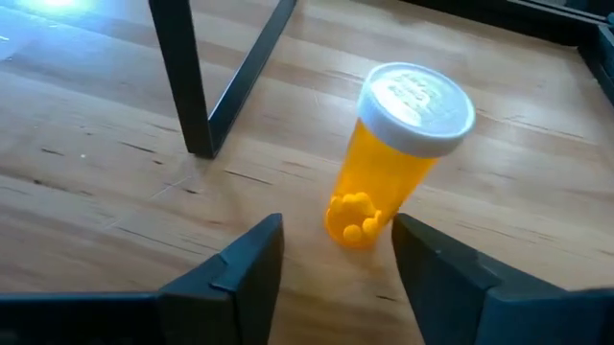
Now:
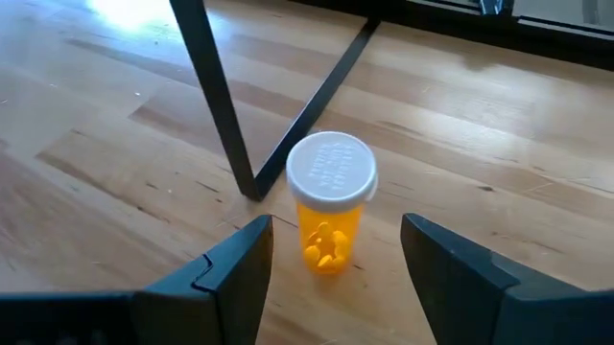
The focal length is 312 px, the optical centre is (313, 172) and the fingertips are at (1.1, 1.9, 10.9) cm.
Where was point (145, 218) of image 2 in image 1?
[50, 193]
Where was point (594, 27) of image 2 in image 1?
out of view
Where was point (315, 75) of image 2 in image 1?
[250, 24]
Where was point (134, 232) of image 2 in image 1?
[36, 213]
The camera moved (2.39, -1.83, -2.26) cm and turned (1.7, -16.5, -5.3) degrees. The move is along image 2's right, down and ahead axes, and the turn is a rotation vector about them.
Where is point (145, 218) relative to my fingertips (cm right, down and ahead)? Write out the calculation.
Same point in image 1: (50, 193)
Lens distortion: small
Without the rotation = (50, 193) rotated by (-1.7, 16.5, 5.3) degrees = (175, 181)
Parallax in y = 181 - 218 = -37 px
Pixels from centre = 181 - 172 = 9 px
Depth = (focal length * move down - pixels from centre * move ahead) / parallax = (312 * (-1.83) - 9 * (-2.26)) / (-37) = (-570.96 - (-20.34)) / (-37) = -550.62 / (-37) = 14.9 cm
Right of the camera = (x - centre x) * depth / focal length = (145 - 313) * 14.9 / 312 = -8.0 cm
Down from the camera = (y - centre y) * depth / focal length = (218 - 172) * 14.9 / 312 = 2.2 cm
From the fingertips = (right, down, depth) - fingertips = (-8.0, 2.2, 14.9) - (1.1, 1.9, 10.9) = (-9.1, 0.3, 4.0) cm
If I closed now, would that point be between the fingertips? no
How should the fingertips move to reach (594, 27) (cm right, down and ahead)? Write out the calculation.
Same point in image 1: out of view, so can't triangulate
Depth by eye ≈ 22.1 cm
Right of the camera ≈ 20.2 cm
Down from the camera ≈ -10.4 cm
From the fingertips = (right, down, depth) - fingertips = (20.2, -10.4, 22.1) - (1.1, 1.9, 10.9) = (19.1, -12.3, 11.2) cm
If I closed now, would that point be between the fingertips? no
